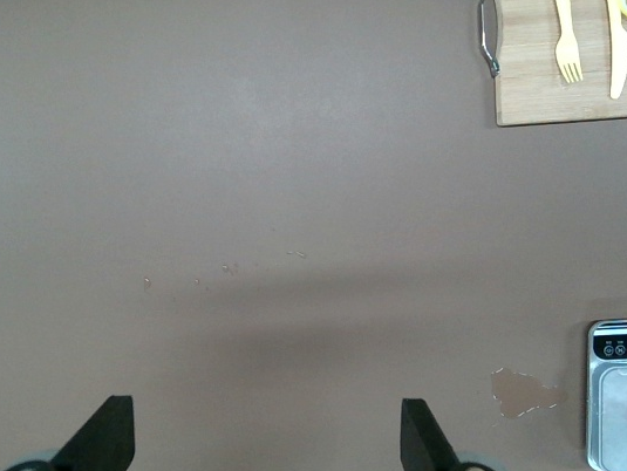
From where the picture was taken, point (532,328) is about 23.6 inches away.
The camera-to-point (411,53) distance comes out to 21.8 inches.
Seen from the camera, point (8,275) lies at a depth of 22.6 inches.
